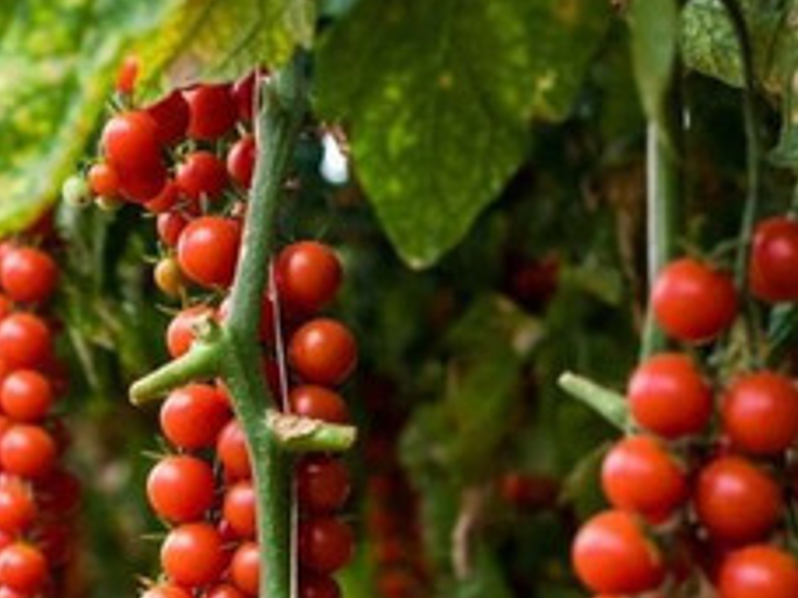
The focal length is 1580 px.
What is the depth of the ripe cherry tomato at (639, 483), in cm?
45.2
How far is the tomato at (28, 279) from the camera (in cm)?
79.9
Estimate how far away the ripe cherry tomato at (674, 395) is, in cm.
45.7
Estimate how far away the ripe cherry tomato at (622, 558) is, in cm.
44.9
